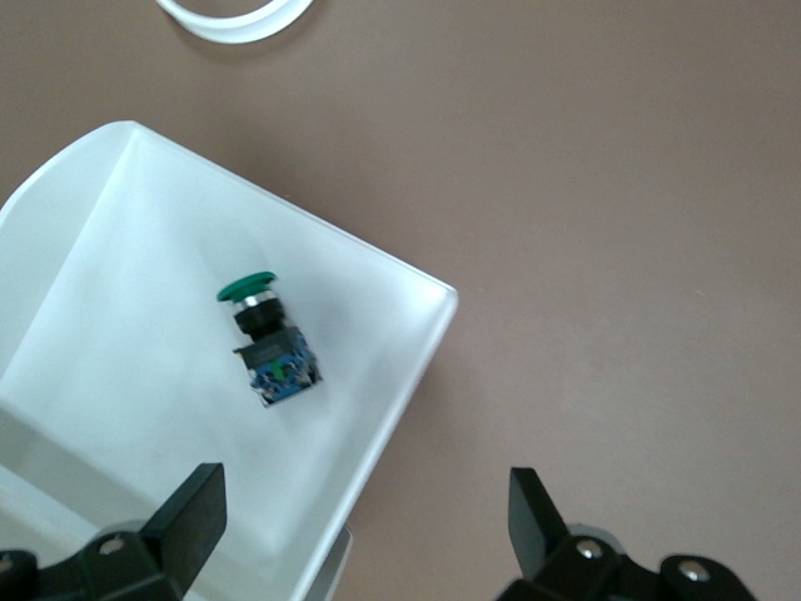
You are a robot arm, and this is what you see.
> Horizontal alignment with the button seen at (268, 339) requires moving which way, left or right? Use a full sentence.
To center on the button seen at (268, 339), the arm must translate left.
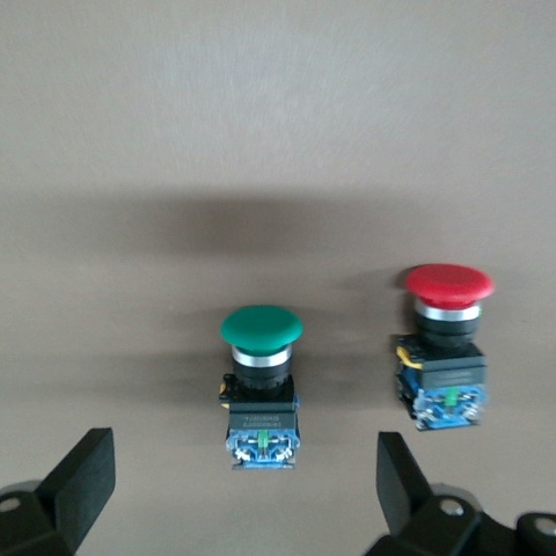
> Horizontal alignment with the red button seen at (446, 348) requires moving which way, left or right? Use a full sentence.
To center on the red button seen at (446, 348), the arm must translate right.
